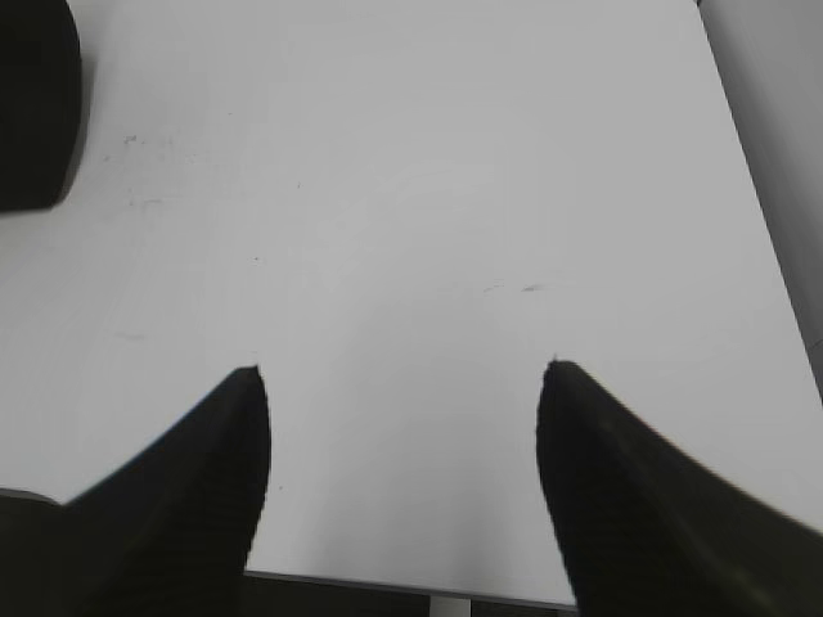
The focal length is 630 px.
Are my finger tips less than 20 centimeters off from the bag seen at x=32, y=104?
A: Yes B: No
B
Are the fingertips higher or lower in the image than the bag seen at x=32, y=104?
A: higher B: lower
B
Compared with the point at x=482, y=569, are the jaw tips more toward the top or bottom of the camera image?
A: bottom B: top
B
